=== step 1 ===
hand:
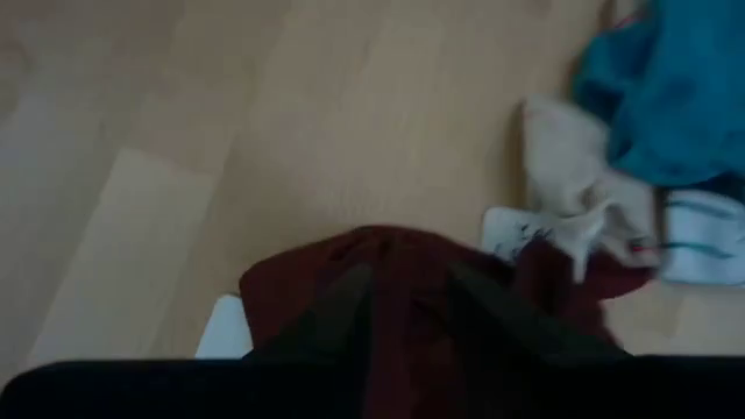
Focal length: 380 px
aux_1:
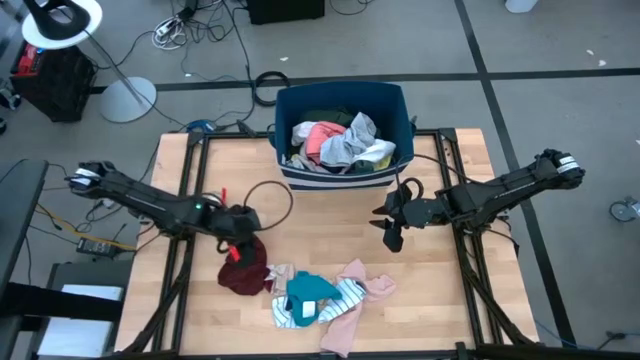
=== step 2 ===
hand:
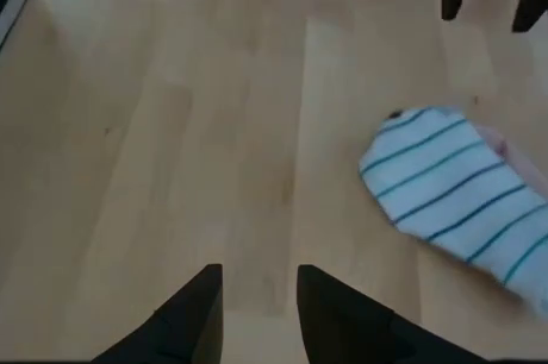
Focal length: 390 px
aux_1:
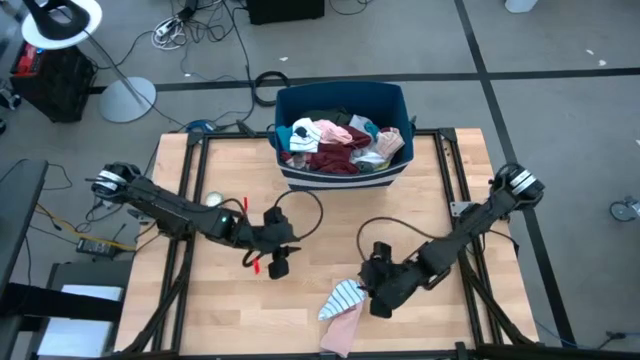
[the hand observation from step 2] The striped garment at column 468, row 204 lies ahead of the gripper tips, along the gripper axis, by 0.14 metres.
